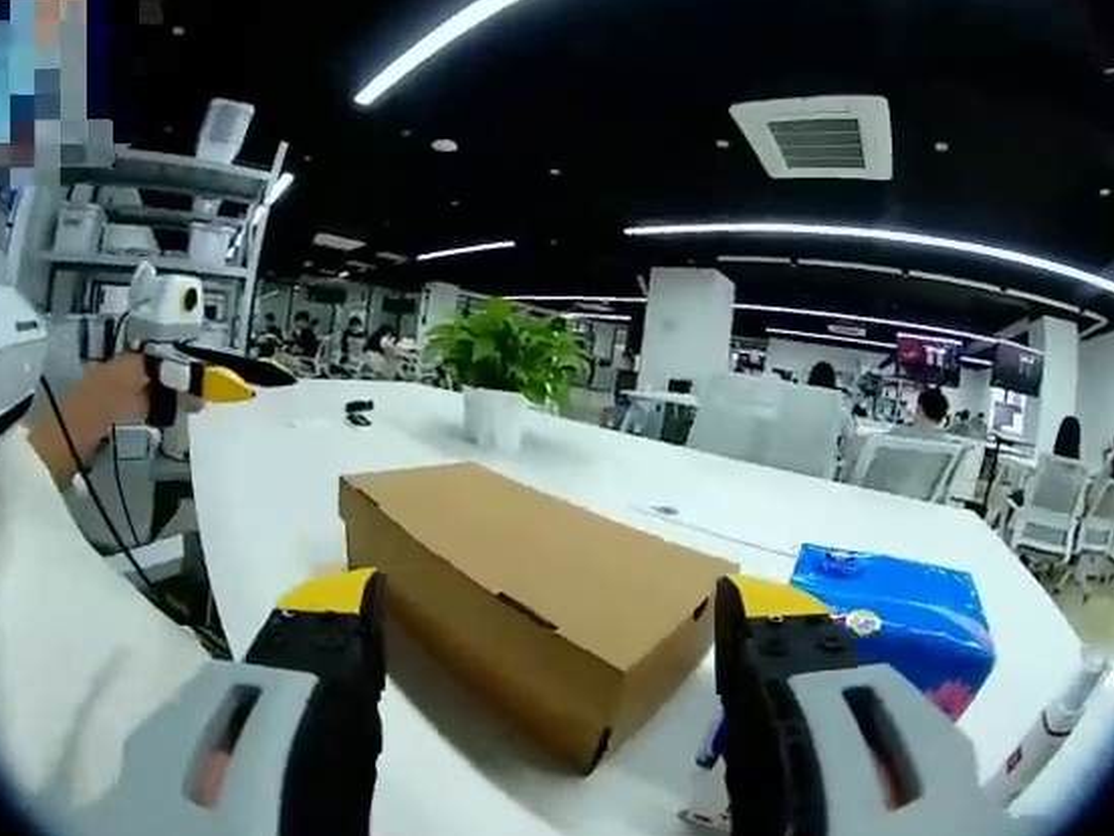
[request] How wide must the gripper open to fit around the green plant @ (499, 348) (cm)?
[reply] Something like 17.5 cm.
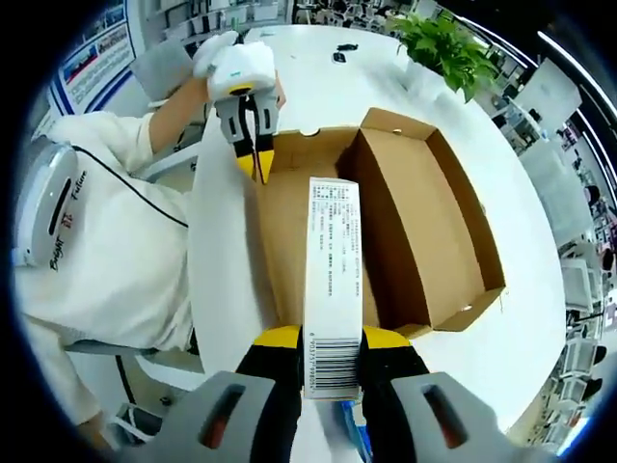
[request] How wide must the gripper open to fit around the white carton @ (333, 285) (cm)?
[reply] Something like 2.7 cm.
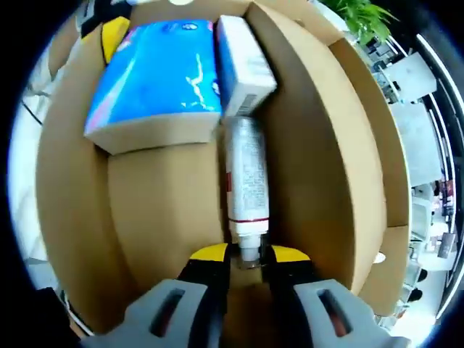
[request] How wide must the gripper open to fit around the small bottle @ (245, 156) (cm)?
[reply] Something like 2.9 cm.
